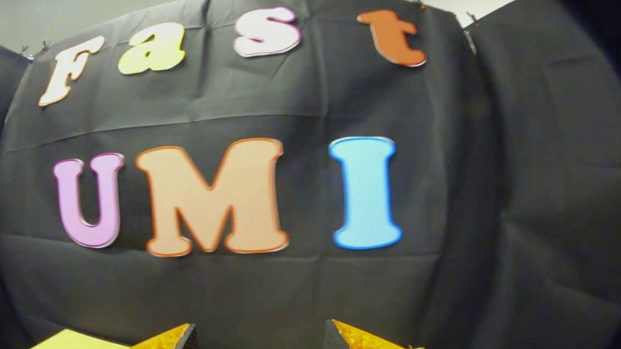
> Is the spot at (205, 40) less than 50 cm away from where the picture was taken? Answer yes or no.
no
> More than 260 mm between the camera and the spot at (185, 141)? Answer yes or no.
yes
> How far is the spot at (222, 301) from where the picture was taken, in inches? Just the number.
22.5
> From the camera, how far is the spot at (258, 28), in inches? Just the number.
28.3
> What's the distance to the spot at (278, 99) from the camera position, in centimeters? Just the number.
67.7
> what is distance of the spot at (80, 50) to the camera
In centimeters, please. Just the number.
63.2
